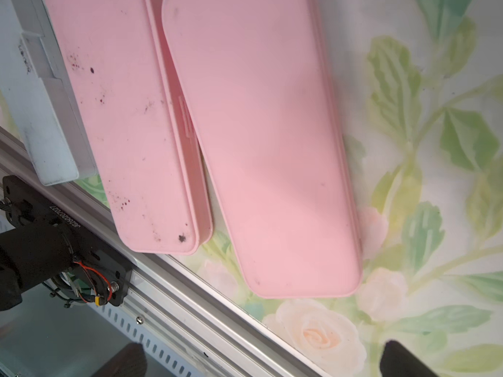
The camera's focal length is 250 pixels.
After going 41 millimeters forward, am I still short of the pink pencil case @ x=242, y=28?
yep
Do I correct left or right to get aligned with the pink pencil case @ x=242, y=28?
Left, I think.
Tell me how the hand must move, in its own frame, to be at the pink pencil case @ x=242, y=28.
Move 12 millimeters to the left, 110 millimeters up and 98 millimeters forward.
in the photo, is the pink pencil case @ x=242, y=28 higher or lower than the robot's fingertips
The pink pencil case @ x=242, y=28 is higher in the photo.
